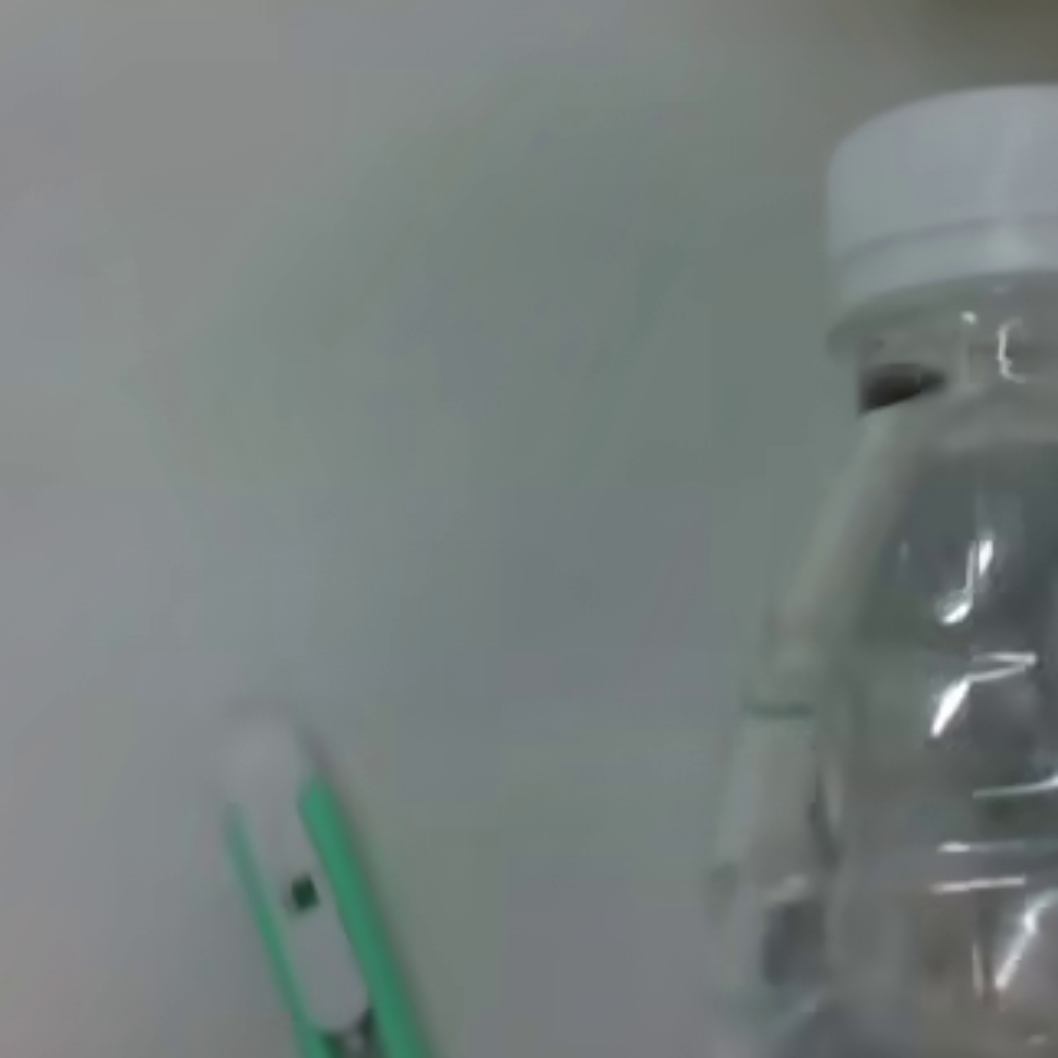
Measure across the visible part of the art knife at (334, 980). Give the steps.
Physical span ~ 1.6 cm
Opposite edges: (281, 999), (393, 961)
Span in the image = sqrt((393 - 281)**2 + (999 - 961)**2) = 118 px
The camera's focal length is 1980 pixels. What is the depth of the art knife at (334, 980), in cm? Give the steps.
Depth = focal length * physical span / span in the image = 1980 * 1.6 / 118 = 26.8 cm
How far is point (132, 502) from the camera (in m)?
0.329
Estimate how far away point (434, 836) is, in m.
0.290
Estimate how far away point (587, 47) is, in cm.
35.3
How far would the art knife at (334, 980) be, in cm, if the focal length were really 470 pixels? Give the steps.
Depth = focal length * physical span / span in the image = 470 * 1.6 / 118 = 6.4 cm
